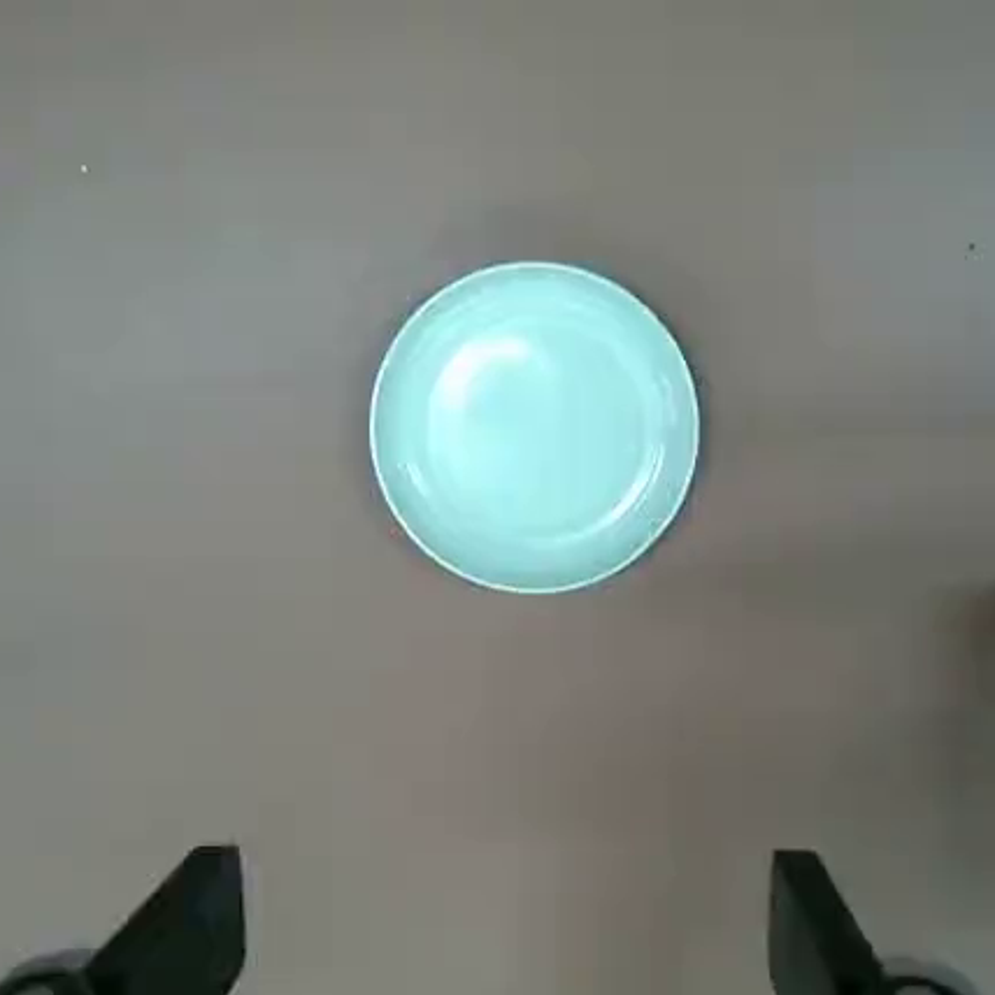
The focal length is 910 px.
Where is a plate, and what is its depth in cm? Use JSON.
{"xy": [533, 407], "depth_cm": 55.6}
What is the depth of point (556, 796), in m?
0.62
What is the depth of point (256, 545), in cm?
58.7
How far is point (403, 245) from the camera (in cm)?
54.6
